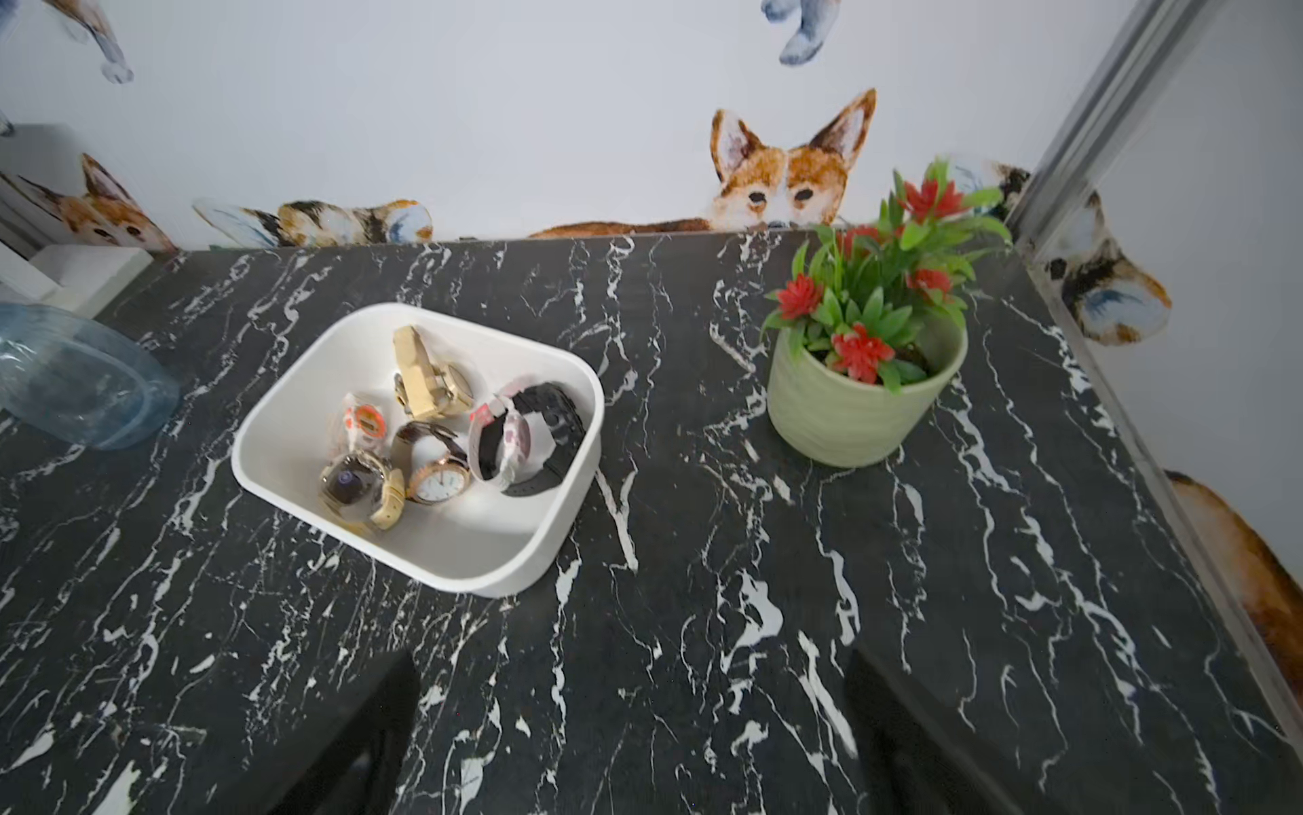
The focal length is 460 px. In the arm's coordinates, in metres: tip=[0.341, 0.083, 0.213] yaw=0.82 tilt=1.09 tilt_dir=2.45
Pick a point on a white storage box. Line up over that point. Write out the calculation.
White storage box: pixel (482, 545)
Going straight down, the gripper lands at: (677, 731)
Gap right in the image ≈ -0.135 m
Gap up in the image ≈ 0.105 m
Image right, in the arm's axes = (cos(yaw), sin(yaw)) = (cos(0.82), sin(0.82)) = (0.682, 0.731)
Image up, in the arm's axes = (-sin(yaw), cos(yaw)) = (-0.731, 0.682)
Move = gap right × image right + gap up × image up = -0.135 × (0.682, 0.731) + 0.105 × (-0.731, 0.682) = (-0.169, -0.027) m
Target = tip + move = (0.341, 0.083) + (-0.169, -0.027) = (0.172, 0.056) m
Distance to move = √((-0.169)² + (-0.027)²) = 0.171 m
Already lined up (within 0.02 m)? 0.171 ≥ 0.02, so no
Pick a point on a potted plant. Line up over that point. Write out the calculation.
Potted plant: pixel (871, 346)
Going straight down, the gripper lands at: (677, 731)
Gap right in the image ≈ 0.119 m
Gap up in the image ≈ 0.161 m
Image right, in the arm's axes = (cos(yaw), sin(yaw)) = (cos(0.82), sin(0.82)) = (0.682, 0.731)
Image up, in the arm's axes = (-sin(yaw), cos(yaw)) = (-0.731, 0.682)
Move = gap right × image right + gap up × image up = 0.119 × (0.682, 0.731) + 0.161 × (-0.731, 0.682) = (-0.037, 0.197) m
Target = tip + move = (0.341, 0.083) + (-0.037, 0.197) = (0.304, 0.280) m
Distance to move = √((-0.037)² + 0.197²) = 0.200 m
Already lined up (within 0.02 m)? 0.200 ≥ 0.02, so no
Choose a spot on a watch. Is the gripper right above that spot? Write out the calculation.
Watch: pixel (441, 479)
Going straight down, the gripper lands at: (677, 731)
Gap right in the image ≈ -0.163 m
Gap up in the image ≈ 0.143 m
Image right, in the arm's axes = (cos(yaw), sin(yaw)) = (cos(0.82), sin(0.82)) = (0.682, 0.731)
Image up, in the arm's axes = (-sin(yaw), cos(yaw)) = (-0.731, 0.682)
Move = gap right × image right + gap up × image up = -0.163 × (0.682, 0.731) + 0.143 × (-0.731, 0.682) = (-0.216, -0.022) m
Target = tip + move = (0.341, 0.083) + (-0.216, -0.022) = (0.125, 0.061) m
Distance to move = √((-0.216)² + (-0.022)²) = 0.217 m
Lined up (within 0.02 m)? 0.217 ≥ 0.02, so no
